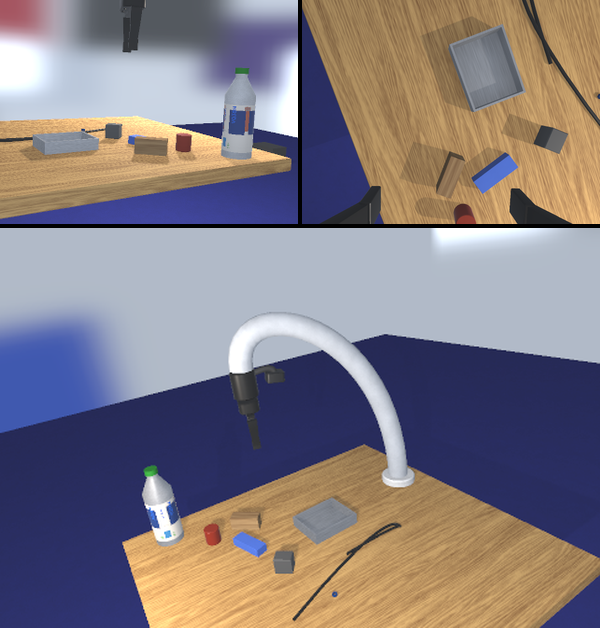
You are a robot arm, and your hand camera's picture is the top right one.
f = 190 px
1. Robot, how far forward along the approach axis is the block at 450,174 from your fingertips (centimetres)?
18.9 cm or so.
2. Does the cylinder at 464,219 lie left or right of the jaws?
That's right.
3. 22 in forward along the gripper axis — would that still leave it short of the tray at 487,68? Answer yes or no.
no
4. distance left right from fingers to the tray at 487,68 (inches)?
Maybe 3.5 in to the right.
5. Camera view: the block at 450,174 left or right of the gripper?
Pretty sure it's right.
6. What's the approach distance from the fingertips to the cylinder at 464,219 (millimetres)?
That'd be 184 mm.
